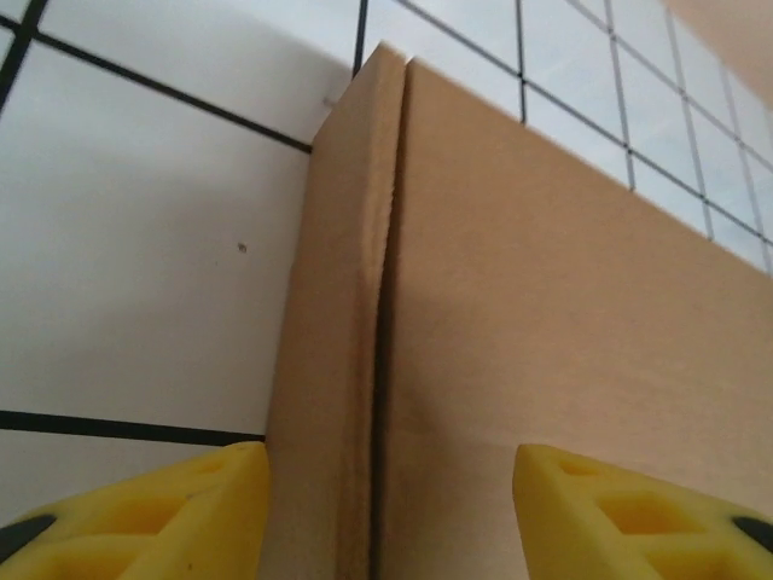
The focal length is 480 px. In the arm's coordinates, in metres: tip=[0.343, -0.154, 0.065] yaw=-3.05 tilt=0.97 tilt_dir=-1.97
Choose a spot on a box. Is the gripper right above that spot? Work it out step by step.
Box: at (524, 302)
Spot straight below the gripper: (379, 466)
Offset right in the picture ≈ 0.047 m
Offset up in the picture ≈ 0.045 m
Picture right, in the arm's axes = (cos(yaw), sin(yaw)) = (cos(-3.05), sin(-3.05)) = (-0.996, -0.091)
Picture up, in the arm's axes = (-sin(yaw), cos(yaw)) = (0.091, -0.996)
Move = offset right × picture right + offset up × picture up = 0.047 × (-0.996, -0.091) + 0.045 × (0.091, -0.996) = (-0.043, -0.049) m
Goal = tip + move = (0.343, -0.154) + (-0.043, -0.049) = (0.300, -0.203) m
Distance to move = √((-0.043)² + (-0.049)²) = 0.065 m
Lined up (within 0.02 m)? 0.065 ≥ 0.02, so no
